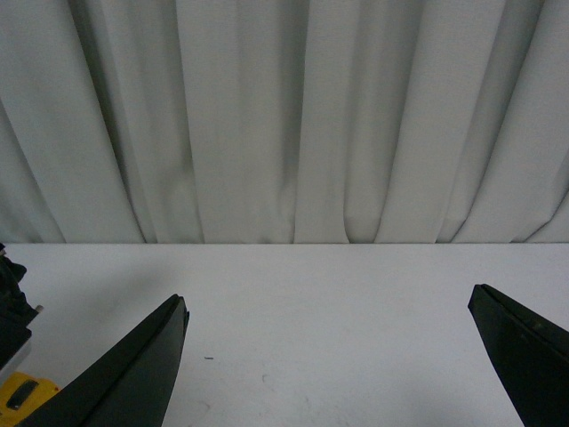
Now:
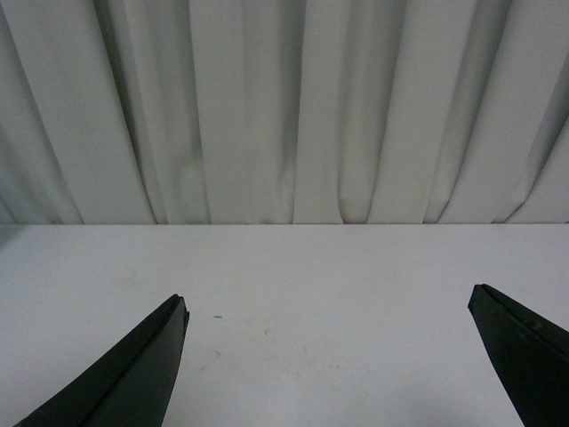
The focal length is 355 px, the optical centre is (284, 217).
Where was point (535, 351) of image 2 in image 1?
on the gripper
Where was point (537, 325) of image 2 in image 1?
on the gripper
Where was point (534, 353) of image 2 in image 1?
on the gripper
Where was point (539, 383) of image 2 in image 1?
on the gripper
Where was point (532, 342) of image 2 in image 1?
on the gripper
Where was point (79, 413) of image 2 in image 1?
on the gripper
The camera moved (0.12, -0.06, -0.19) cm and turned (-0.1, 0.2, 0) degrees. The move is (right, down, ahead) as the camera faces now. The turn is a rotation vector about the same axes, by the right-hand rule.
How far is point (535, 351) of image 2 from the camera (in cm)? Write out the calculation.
Same point in image 1: it moves with the camera, so can't triangulate
Depth by eye: about 7.7 cm
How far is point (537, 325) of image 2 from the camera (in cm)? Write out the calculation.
Same point in image 1: it moves with the camera, so can't triangulate
Depth by eye: about 7.9 cm
